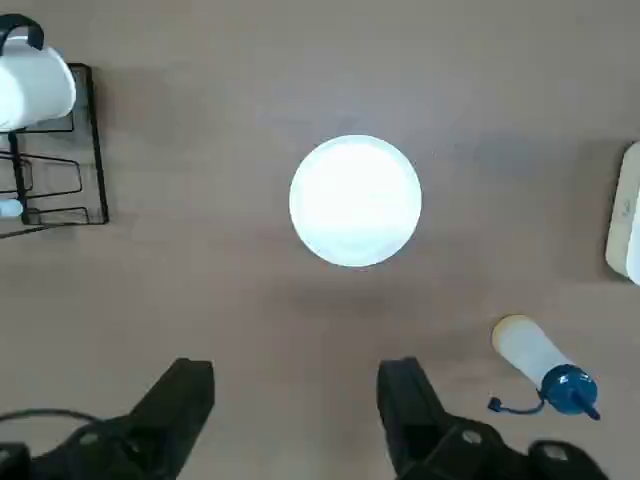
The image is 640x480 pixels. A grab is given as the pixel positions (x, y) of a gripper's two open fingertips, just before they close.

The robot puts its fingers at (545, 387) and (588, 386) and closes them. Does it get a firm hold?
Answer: No

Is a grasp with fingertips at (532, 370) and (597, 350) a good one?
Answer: No

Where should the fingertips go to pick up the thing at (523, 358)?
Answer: [[541, 407], [592, 365]]

